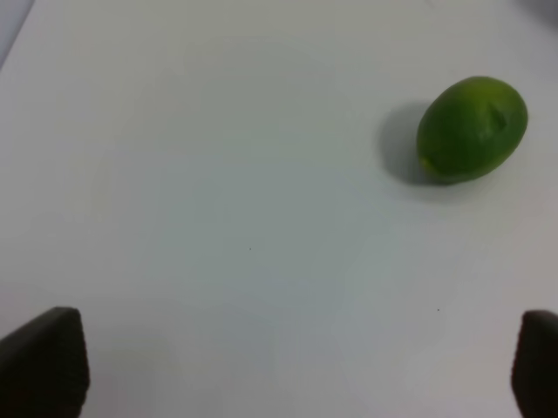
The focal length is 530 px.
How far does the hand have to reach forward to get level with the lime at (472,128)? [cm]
24.9
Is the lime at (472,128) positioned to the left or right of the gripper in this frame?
right
